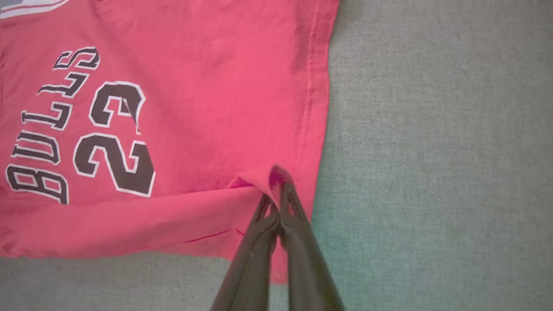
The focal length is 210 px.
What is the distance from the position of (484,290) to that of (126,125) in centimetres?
30.1

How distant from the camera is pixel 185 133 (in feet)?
0.551

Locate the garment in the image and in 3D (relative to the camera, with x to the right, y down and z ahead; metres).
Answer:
(207, 108), at (-0.055, -0.051, 0.168)

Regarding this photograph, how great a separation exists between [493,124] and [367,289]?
0.493 feet

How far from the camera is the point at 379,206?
151mm

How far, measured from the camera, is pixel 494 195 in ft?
0.467

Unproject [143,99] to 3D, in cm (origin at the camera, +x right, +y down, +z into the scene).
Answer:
(-11.2, -6.1, 17.7)

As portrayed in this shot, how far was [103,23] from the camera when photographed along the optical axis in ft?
0.637

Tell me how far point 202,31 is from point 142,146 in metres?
0.111

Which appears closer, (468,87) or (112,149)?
(468,87)

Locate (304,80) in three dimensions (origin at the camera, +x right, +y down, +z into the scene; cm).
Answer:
(2.1, -7.1, 16.1)

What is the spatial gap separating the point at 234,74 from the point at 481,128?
7.47 inches

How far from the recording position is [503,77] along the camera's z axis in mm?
153

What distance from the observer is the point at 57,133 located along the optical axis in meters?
0.184

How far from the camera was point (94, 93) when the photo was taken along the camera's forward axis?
18.8cm

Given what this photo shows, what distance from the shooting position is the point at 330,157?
0.520 ft

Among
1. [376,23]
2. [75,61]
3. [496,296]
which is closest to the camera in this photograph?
[496,296]

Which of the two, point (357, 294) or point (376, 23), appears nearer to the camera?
point (357, 294)
